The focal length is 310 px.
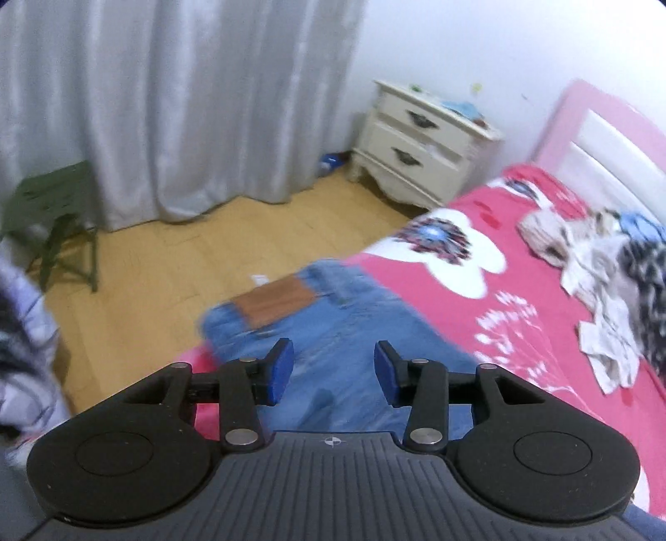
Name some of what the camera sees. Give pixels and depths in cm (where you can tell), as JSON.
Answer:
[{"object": "wooden floor", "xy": [166, 266], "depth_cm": 89.0}, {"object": "pink headboard", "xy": [603, 124]}, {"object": "pink floral bedsheet", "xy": [532, 300], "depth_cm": 42.0}, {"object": "cream nightstand", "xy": [416, 141], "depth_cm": 121.8}]

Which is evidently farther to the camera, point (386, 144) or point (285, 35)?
point (386, 144)

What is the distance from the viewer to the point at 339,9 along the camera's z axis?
2.859 feet

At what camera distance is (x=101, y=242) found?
0.87 meters

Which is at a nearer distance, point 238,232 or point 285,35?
point 285,35

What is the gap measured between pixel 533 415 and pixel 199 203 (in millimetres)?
1167

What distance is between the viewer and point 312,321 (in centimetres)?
24.0

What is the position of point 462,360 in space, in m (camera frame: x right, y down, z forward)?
(0.115, 0.077, 0.255)

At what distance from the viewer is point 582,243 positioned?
0.53m

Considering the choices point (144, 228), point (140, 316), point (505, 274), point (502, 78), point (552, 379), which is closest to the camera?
point (552, 379)

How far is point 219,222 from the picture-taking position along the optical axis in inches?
43.15

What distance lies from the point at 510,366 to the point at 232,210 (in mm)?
1101

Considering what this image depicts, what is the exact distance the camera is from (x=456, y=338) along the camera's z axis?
31.7 cm

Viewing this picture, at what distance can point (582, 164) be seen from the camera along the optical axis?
3.210 ft

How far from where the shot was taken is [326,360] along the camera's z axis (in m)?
0.22

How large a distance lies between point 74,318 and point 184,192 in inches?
22.76

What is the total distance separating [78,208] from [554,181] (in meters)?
1.65

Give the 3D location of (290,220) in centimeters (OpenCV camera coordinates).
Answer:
(-17.2, -20.6, 120.9)
